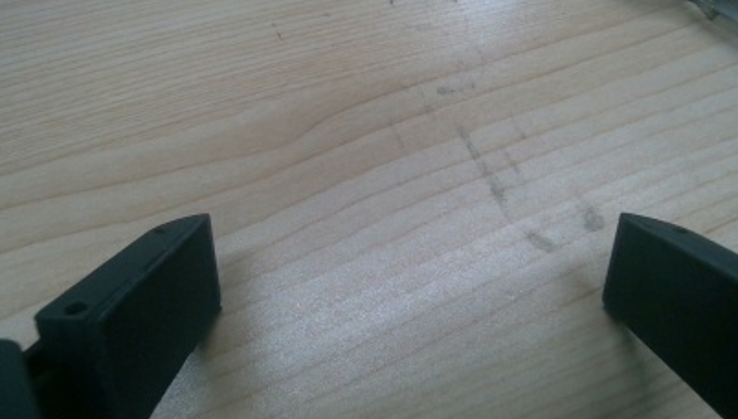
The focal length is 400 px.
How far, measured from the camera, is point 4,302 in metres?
0.104

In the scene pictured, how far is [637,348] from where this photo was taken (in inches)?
3.82

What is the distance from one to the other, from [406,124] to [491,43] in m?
0.045

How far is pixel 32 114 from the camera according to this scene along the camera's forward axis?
0.417 feet

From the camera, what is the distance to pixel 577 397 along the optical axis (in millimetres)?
93

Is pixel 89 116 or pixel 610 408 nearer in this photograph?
pixel 610 408

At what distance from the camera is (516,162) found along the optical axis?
4.66 inches

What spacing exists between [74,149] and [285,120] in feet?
0.215

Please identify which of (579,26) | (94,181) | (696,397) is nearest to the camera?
(696,397)

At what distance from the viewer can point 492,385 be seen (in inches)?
3.72

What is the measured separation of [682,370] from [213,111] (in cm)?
13.4

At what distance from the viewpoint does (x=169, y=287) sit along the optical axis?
0.232 feet

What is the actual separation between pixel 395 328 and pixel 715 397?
6.1 centimetres

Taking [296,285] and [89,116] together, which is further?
[89,116]

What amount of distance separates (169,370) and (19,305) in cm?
6.4

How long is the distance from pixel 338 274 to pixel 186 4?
0.389 feet

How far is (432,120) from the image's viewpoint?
0.125 m

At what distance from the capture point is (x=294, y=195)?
115 millimetres

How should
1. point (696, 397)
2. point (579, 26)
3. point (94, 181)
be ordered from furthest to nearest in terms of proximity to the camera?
point (579, 26), point (94, 181), point (696, 397)

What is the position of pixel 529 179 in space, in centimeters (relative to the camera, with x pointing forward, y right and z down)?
(11.6, 4.7, -0.9)

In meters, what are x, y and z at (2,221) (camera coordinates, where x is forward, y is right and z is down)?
(0.113, -0.104, 0.003)

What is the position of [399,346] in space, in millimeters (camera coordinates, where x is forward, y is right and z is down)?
(98, 7, 34)
